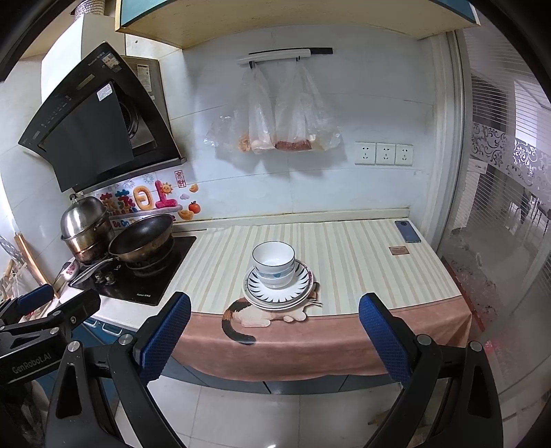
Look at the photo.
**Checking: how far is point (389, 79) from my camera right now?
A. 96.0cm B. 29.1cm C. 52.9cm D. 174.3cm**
C

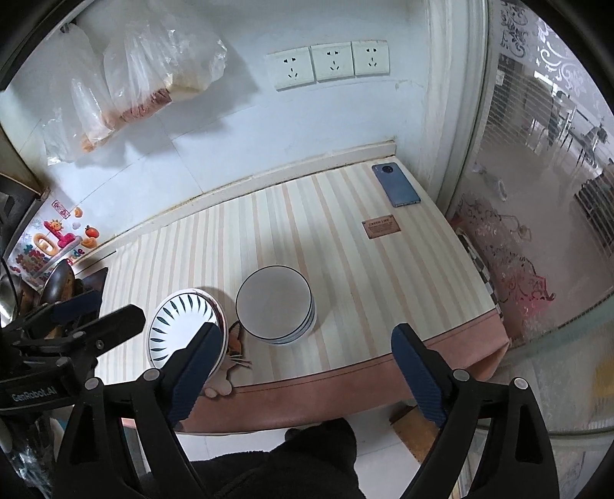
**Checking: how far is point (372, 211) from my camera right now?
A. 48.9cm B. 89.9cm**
A

